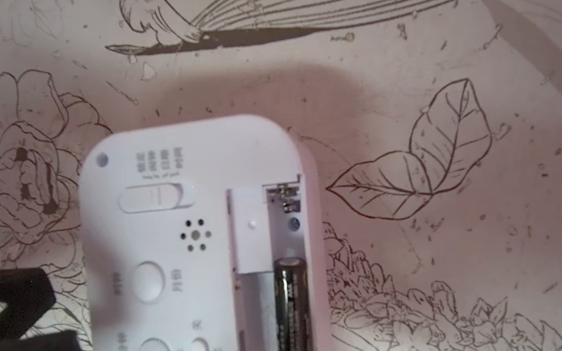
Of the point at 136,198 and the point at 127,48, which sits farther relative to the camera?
the point at 127,48

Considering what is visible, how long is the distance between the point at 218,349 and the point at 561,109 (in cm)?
14.5

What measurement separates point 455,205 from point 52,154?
0.183 meters

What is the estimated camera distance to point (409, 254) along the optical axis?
0.464ft

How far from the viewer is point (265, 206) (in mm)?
109

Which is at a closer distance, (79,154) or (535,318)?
(535,318)

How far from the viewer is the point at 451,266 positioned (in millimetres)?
138

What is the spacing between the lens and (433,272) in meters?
0.139

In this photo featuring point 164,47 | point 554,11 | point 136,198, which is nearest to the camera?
point 136,198

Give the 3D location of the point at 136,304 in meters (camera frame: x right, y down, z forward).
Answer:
(-0.046, 0.039, 0.112)

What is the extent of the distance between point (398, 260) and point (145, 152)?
0.101 metres

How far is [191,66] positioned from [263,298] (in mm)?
102

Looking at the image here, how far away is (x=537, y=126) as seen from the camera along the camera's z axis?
5.34 inches

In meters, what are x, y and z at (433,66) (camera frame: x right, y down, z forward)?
(0.060, -0.039, 0.144)

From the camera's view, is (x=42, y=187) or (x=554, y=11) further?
(x=42, y=187)

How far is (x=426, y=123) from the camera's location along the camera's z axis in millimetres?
143

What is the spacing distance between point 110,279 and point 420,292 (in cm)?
11.4

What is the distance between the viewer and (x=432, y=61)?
0.144 meters

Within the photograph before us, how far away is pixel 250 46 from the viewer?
0.159 metres

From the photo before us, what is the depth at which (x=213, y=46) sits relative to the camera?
16.2 cm

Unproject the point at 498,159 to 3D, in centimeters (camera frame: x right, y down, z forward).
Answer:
(8.3, -0.5, 13.7)

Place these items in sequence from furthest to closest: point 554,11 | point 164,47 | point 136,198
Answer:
point 164,47
point 554,11
point 136,198

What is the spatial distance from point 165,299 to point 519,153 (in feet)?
0.447
